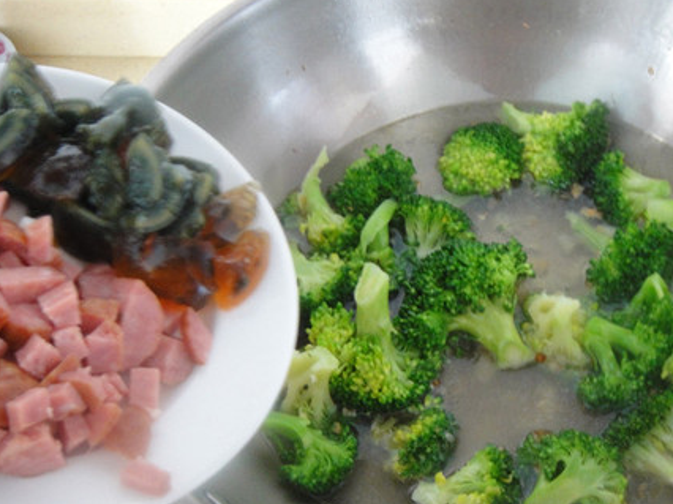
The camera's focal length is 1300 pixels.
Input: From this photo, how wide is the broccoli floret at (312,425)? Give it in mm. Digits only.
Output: 32
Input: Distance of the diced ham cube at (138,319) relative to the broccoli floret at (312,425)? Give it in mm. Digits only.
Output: 92
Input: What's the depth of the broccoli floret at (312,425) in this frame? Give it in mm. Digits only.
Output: 484
